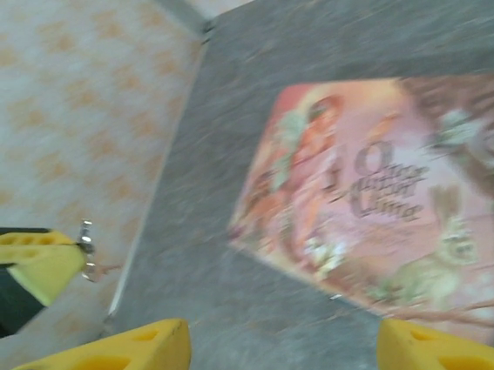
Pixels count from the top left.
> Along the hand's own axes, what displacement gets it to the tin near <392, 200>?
right: 80 millimetres, then down: 32 millimetres, then forward: 156 millimetres
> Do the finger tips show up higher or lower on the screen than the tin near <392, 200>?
lower
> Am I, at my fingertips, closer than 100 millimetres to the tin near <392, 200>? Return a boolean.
false
